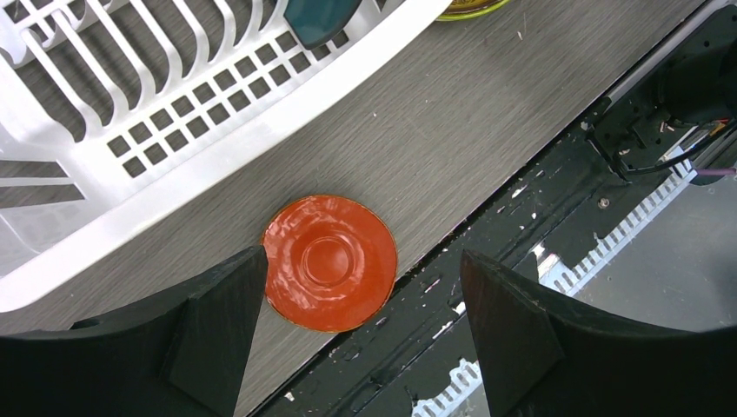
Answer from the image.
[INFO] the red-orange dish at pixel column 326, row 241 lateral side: left
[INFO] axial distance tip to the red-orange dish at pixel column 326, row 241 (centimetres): 10.5
